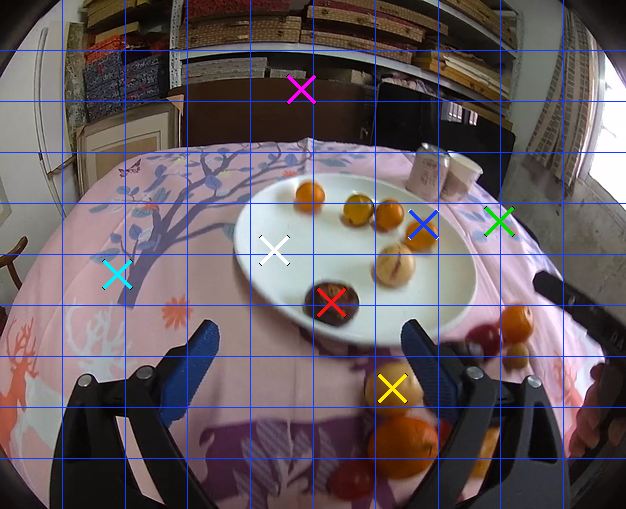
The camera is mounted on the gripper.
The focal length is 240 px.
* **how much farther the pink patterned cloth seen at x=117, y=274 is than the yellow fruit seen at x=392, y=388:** 7.3 cm.
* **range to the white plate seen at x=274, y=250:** 24.1 cm.
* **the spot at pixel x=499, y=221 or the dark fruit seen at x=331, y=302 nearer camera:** The dark fruit seen at x=331, y=302.
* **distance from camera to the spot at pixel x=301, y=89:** 86.3 cm.
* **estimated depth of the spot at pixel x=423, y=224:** 25.6 cm.
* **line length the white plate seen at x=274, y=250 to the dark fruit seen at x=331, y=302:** 9.5 cm.
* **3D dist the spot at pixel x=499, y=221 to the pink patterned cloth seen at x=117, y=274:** 59.7 cm.
